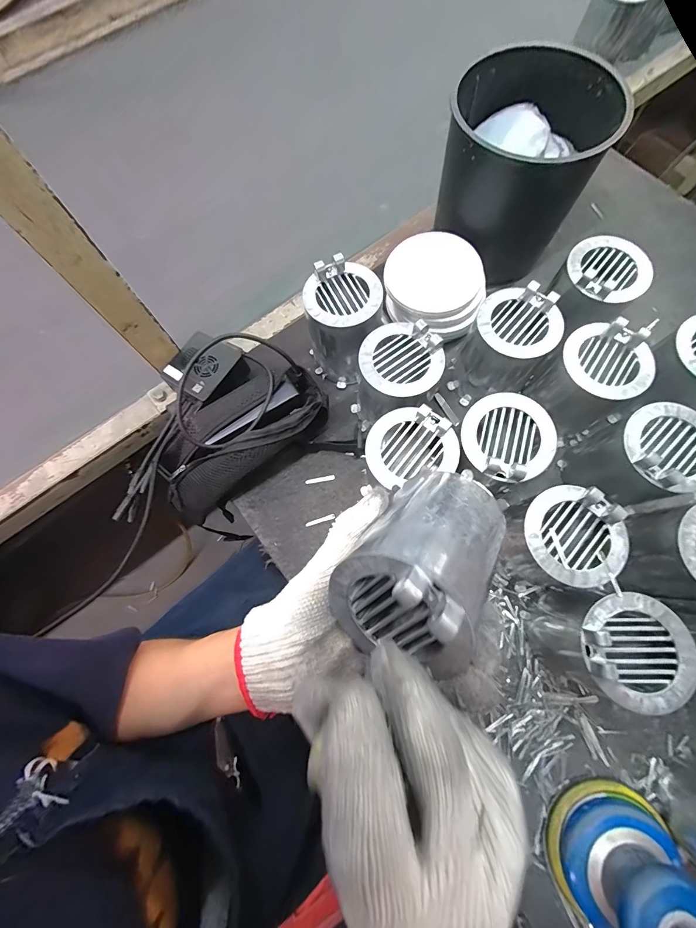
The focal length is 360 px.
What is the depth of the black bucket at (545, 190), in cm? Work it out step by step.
Opposite edges: (582, 50), (454, 233)
Physical span ≈ 28.1 cm
Span in pixels = √((582 − 454)² + (233 − 50)²) = 223 px
Depth = focal length × physical span / span in pixels = 360 × 28.1 / 223 = 45.4 cm
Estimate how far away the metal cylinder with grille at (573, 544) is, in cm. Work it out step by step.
Opposite edges: (502, 544), (629, 544)
Physical span ≈ 12.5 cm
Span in pixels = 629 − 502 = 127 px
Depth = focal length × physical span / span in pixels = 360 × 12.5 / 127 = 35.4 cm
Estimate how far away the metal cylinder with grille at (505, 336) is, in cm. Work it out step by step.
Opposite edges: (555, 293), (460, 403)
Physical span ≈ 17.1 cm
Span in pixels = √((555 − 460)² + (403 − 293)²) = 145 px
Depth = focal length × physical span / span in pixels = 360 × 17.1 / 145 = 42.5 cm
